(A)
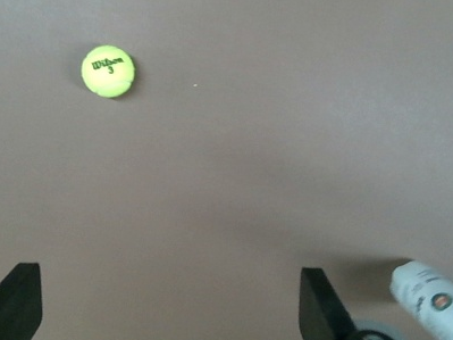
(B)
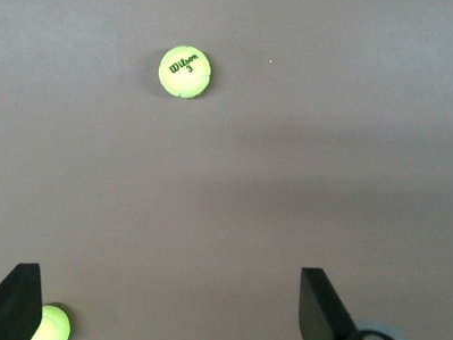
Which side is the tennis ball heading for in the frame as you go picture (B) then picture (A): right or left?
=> Left
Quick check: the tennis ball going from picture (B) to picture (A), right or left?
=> Left
